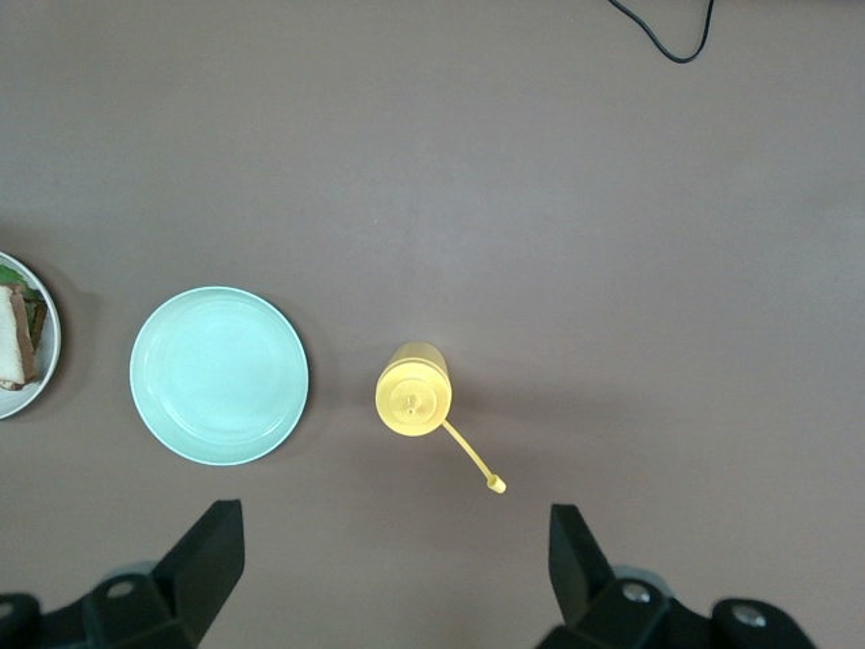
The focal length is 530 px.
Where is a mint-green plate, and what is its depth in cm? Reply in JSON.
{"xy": [218, 368], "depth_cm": 58.9}
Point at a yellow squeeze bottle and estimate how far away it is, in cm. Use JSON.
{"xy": [412, 391], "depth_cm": 42.0}
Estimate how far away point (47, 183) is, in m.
0.59
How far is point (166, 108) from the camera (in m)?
0.58
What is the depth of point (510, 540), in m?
0.60
